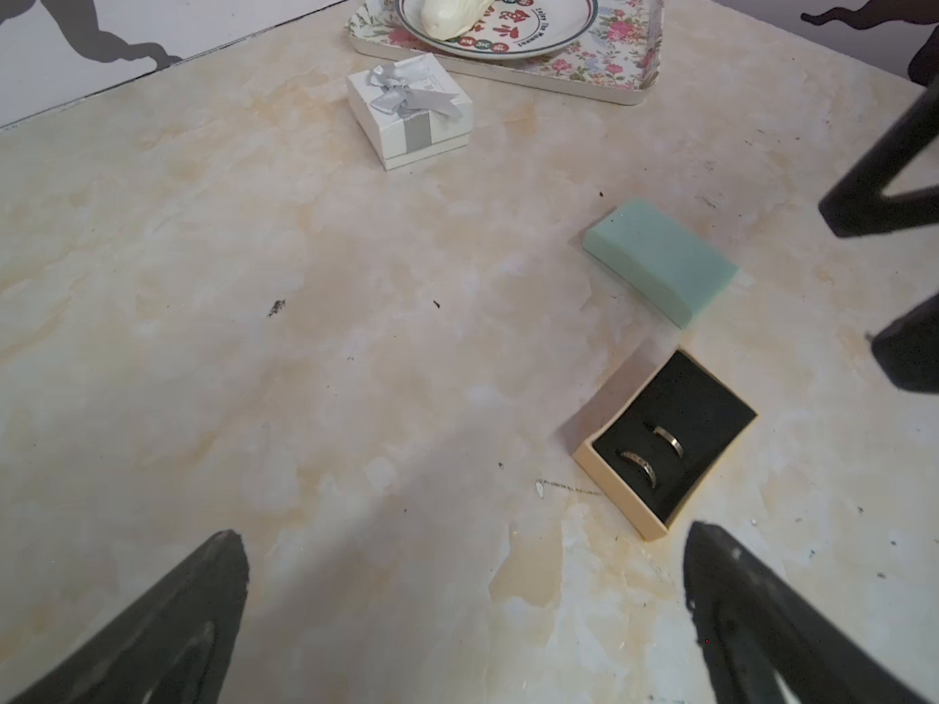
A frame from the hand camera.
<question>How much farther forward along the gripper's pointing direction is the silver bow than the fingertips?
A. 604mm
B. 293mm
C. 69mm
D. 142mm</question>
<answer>B</answer>
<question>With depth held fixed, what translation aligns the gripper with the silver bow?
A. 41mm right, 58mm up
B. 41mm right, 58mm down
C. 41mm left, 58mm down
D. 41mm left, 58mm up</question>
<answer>D</answer>
